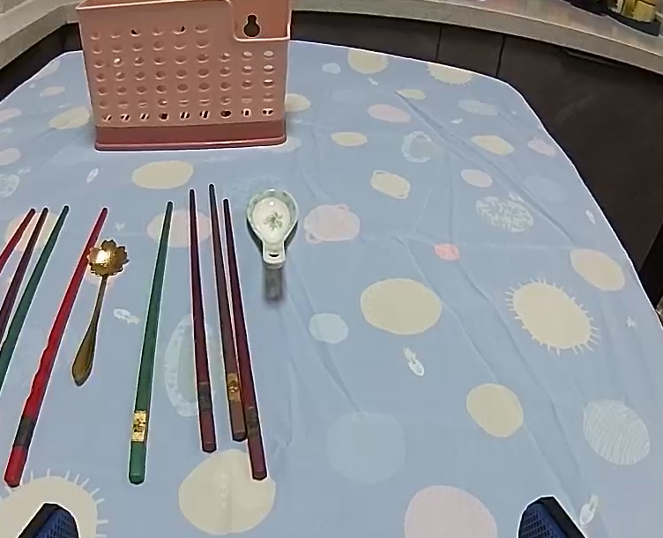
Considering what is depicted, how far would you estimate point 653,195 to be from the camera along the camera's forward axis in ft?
3.616

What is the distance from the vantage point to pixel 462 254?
393 millimetres

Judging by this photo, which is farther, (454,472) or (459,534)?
(454,472)

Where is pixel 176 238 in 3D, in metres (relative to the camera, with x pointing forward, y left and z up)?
(0.382, 0.110, 0.024)

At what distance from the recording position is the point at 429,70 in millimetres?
686

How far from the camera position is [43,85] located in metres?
0.628

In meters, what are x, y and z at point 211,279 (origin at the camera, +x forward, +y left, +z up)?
(0.351, 0.078, -0.006)

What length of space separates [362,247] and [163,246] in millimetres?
140

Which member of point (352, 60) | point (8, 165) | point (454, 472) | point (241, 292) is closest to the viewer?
point (454, 472)

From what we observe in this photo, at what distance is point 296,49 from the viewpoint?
2.268ft

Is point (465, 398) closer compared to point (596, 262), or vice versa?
point (465, 398)

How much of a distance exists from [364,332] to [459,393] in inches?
2.66

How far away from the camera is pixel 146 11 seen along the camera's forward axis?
403 mm

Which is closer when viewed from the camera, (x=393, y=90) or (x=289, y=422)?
(x=289, y=422)

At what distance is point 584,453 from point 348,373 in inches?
5.57

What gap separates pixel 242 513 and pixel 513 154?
0.450 m

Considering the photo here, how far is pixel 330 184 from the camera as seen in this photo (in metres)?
0.450

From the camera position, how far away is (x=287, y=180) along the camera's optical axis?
450 mm

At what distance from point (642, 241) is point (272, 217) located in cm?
112.0

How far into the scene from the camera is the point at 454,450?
10.37 inches

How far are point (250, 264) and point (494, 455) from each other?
19.8cm

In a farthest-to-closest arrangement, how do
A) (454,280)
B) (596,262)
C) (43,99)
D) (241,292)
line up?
1. (43,99)
2. (596,262)
3. (454,280)
4. (241,292)

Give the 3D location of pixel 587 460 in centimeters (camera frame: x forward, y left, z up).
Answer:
(26.4, -14.3, -9.9)
